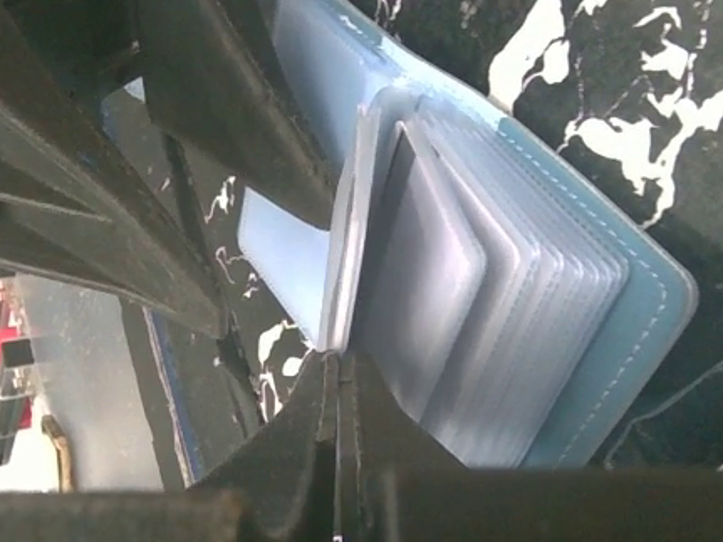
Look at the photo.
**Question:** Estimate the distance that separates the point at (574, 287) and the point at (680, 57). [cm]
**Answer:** 4.4 cm

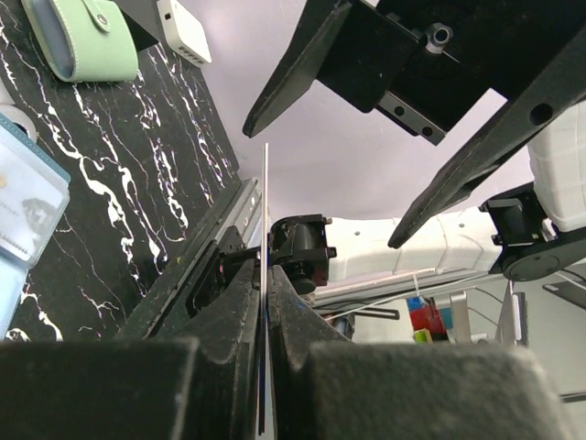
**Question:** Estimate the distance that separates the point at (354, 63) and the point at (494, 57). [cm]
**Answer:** 6.8 cm

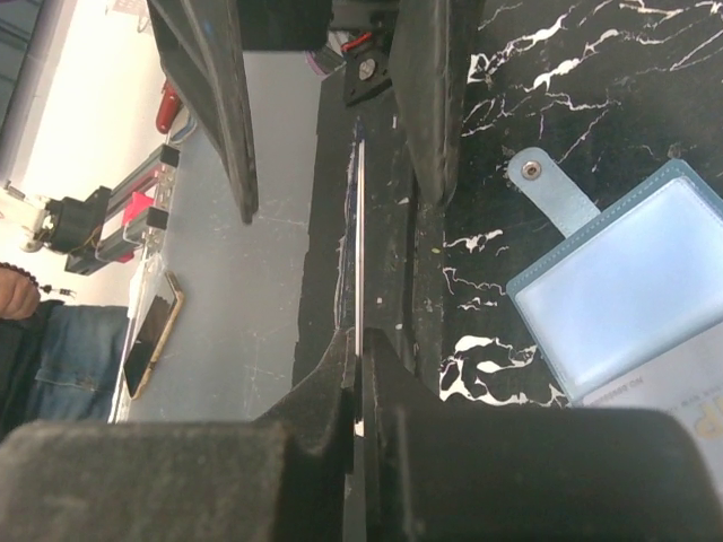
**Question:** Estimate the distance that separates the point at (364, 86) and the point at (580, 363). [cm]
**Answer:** 31.1 cm

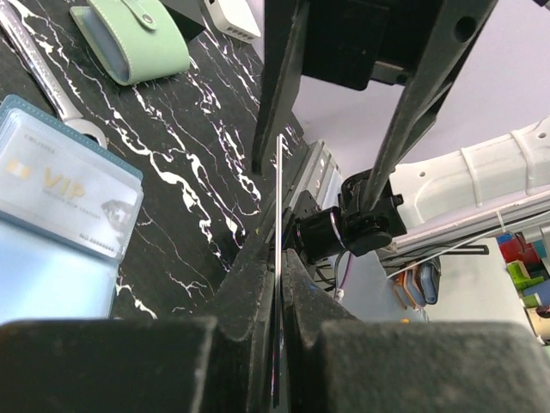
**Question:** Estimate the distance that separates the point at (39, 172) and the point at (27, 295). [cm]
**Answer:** 7.3 cm

